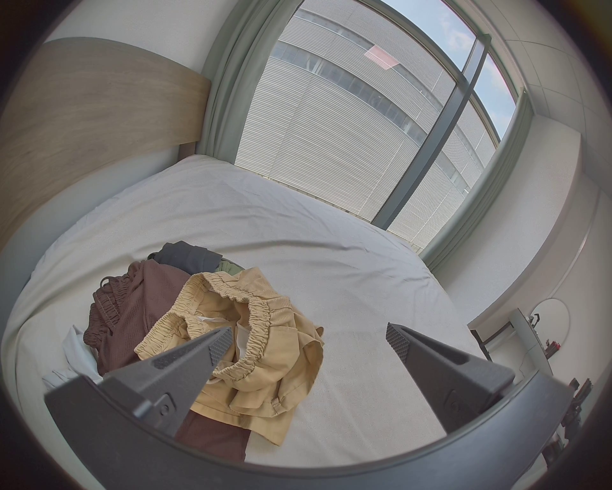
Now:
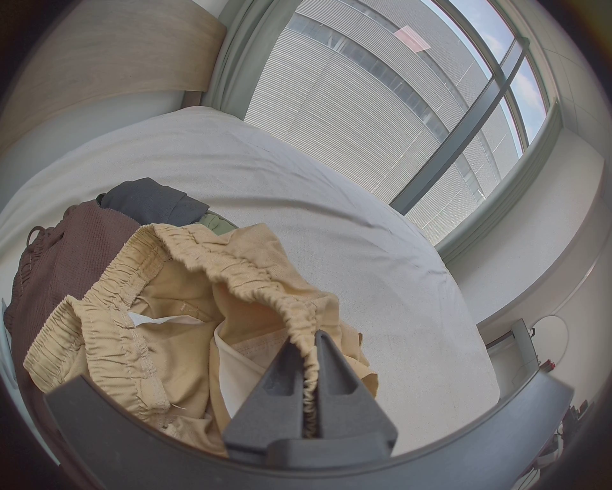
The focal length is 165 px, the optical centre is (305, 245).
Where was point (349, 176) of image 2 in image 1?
[331, 202]
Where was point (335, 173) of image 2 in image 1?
[316, 203]
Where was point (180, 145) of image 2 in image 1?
[189, 203]
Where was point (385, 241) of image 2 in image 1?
[358, 259]
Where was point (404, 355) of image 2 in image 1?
[368, 346]
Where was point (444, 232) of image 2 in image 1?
[428, 239]
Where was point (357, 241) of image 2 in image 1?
[330, 264]
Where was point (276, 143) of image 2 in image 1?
[264, 184]
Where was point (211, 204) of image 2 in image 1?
[222, 252]
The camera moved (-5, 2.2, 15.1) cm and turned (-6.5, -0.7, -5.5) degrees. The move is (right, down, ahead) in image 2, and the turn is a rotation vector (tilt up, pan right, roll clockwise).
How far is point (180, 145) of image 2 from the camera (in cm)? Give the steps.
In image 1: (189, 203)
Lens distortion: too large to triangulate
Depth by eye ≈ 32.6 cm
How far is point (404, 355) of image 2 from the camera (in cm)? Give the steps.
In image 1: (368, 346)
Lens distortion: too large to triangulate
Depth by eye ≈ 26.6 cm
